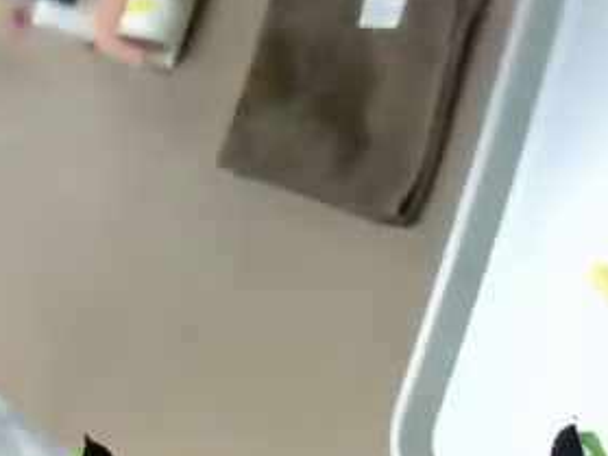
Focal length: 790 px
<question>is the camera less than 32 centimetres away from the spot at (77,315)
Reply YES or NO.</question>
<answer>NO</answer>
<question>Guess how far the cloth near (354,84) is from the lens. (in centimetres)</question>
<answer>Estimated at 50.6 centimetres.</answer>
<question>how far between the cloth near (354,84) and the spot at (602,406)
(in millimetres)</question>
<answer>251 millimetres</answer>
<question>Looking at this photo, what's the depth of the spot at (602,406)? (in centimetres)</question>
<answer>About 39.0 centimetres from the camera.</answer>
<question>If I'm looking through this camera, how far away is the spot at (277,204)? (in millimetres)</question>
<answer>It's about 539 millimetres away.</answer>
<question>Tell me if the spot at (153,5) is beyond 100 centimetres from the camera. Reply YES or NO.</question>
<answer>NO</answer>
